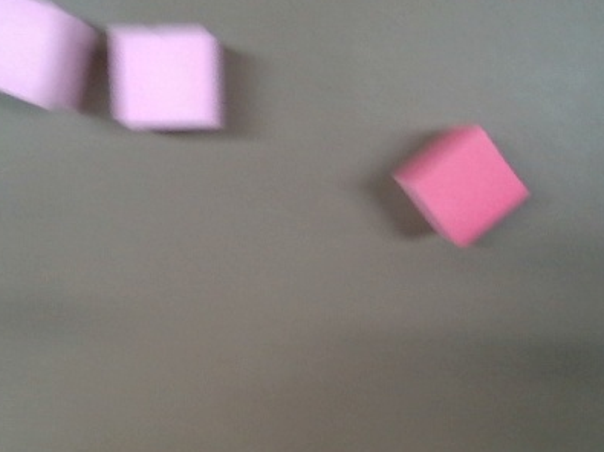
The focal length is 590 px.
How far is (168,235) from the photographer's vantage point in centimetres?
46.6

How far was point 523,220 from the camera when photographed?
0.478 metres

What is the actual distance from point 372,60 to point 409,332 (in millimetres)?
216

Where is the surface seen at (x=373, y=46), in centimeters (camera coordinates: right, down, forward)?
(5.2, -13.1, 45.2)

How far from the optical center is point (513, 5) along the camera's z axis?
0.452 meters

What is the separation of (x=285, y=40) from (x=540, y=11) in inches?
7.41

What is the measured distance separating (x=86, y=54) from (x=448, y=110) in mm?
274

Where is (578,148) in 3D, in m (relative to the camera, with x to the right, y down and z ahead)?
(0.213, -0.059, 0.472)

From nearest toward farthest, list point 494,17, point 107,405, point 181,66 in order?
point 181,66
point 494,17
point 107,405

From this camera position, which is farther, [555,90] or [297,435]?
[297,435]

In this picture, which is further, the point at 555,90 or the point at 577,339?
the point at 577,339

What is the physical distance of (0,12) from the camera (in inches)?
14.88

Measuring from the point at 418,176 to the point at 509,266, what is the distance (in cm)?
13.7

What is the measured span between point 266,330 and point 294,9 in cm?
24.7

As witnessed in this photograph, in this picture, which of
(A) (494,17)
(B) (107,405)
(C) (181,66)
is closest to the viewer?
(C) (181,66)

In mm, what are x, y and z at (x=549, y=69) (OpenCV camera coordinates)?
(185, -116, 461)

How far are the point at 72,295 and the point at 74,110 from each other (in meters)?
0.145

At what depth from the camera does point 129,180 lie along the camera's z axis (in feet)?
1.502

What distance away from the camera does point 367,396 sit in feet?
1.627

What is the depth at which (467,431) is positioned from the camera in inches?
19.90

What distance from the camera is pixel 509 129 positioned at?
0.467 meters

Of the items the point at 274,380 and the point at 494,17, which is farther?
the point at 274,380

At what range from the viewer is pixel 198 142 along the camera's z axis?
45.6 cm
